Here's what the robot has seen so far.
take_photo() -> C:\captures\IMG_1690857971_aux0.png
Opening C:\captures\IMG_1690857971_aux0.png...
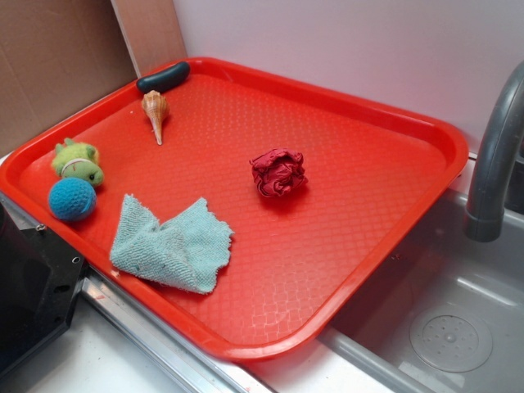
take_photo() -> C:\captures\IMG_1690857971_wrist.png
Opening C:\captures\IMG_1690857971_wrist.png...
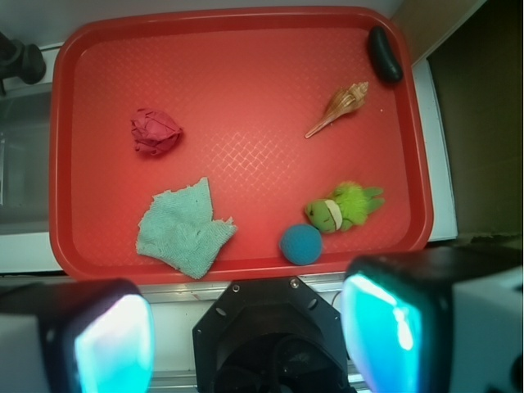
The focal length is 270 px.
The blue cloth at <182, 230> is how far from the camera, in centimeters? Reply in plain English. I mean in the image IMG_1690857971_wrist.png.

Depth: 26.4 cm.

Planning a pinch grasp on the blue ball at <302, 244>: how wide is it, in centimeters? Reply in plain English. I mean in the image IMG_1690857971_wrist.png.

Roughly 4.1 cm.

